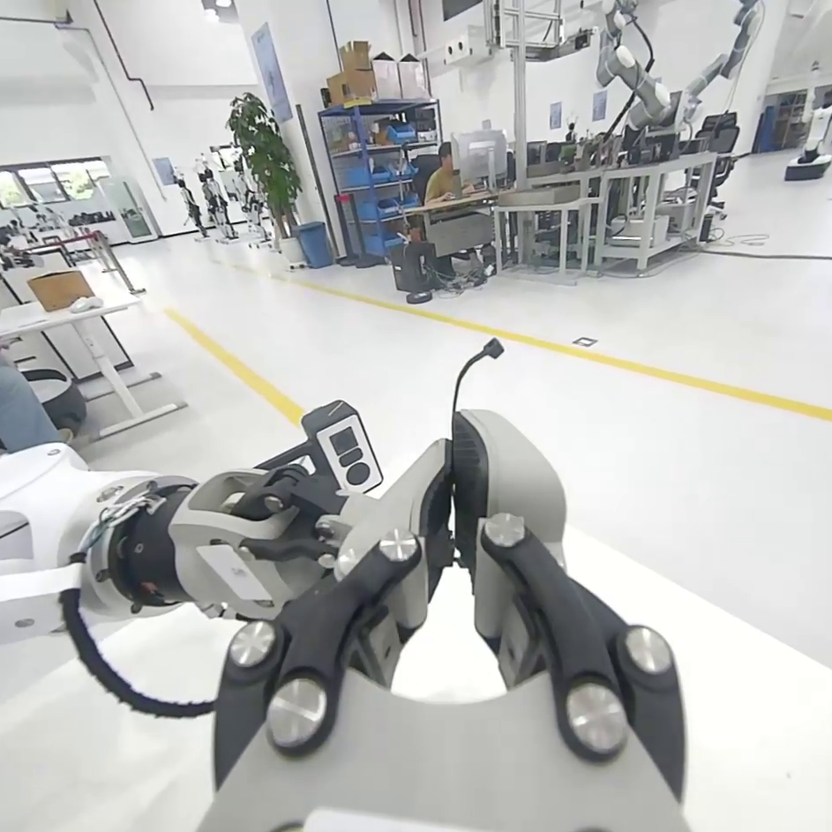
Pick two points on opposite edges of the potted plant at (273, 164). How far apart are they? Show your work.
Actual size ~ 51.1 cm
Edge pixels: (251, 174), (291, 157)
Apparent size = sqrt((291 - 251)**2 + (174 - 157)**2) = 43 px
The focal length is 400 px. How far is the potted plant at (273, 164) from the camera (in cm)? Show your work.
Depth = focal length * actual size / apparent size = 400 * 51.1 / 43 = 475.3 cm
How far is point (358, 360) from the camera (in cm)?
270.9
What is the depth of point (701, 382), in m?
1.972
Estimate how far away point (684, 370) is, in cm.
208.4
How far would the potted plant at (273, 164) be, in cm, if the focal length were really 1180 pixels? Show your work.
Depth = focal length * actual size / apparent size = 1180 * 51.1 / 43 = 1402.3 cm
